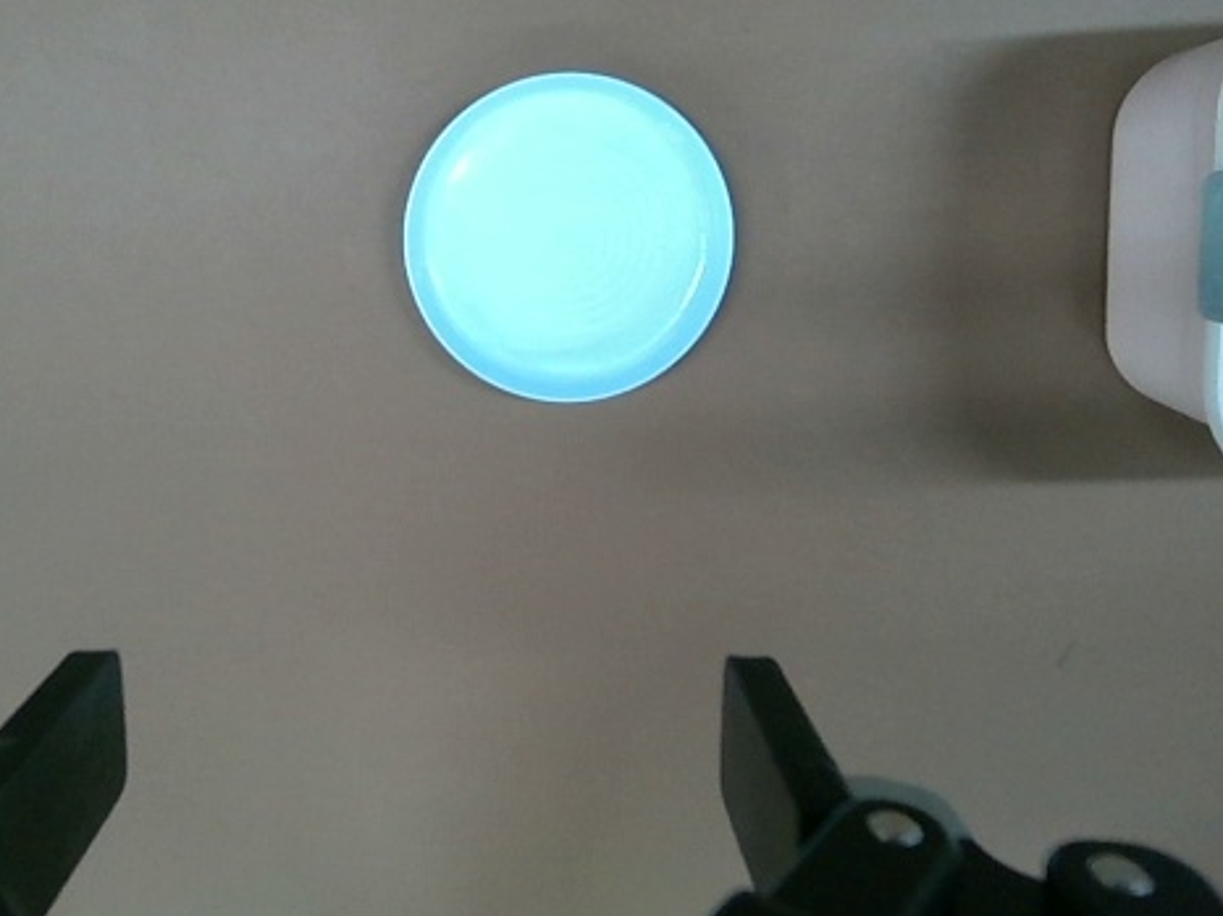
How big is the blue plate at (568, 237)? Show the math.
Real span ≈ 18.5 cm
Edge pixels: (568, 74), (568, 400)
Span in pixels = 400 − 74 = 326 px
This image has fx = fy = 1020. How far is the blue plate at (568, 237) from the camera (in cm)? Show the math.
Distance = focal length × real span ÷ span in pixels = 1020 × 18.5 ÷ 326 = 57.9 cm
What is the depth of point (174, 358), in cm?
61.5
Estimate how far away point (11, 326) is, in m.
0.618
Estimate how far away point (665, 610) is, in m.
0.622
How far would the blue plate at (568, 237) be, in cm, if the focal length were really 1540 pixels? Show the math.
Distance = focal length × real span ÷ span in pixels = 1540 × 18.5 ÷ 326 = 87.4 cm
